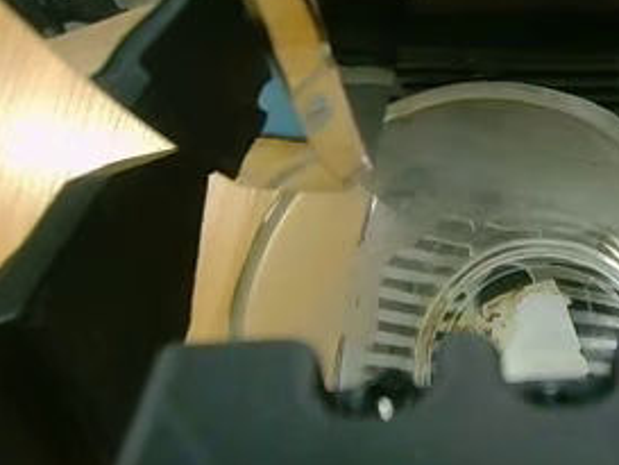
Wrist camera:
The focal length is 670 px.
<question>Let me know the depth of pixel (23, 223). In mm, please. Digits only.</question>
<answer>288</answer>
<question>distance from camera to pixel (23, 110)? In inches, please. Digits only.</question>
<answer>12.1</answer>
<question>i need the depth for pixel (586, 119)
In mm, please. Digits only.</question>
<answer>101</answer>
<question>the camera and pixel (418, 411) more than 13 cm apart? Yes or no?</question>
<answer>No.</answer>
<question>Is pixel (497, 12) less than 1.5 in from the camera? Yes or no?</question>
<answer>No.</answer>
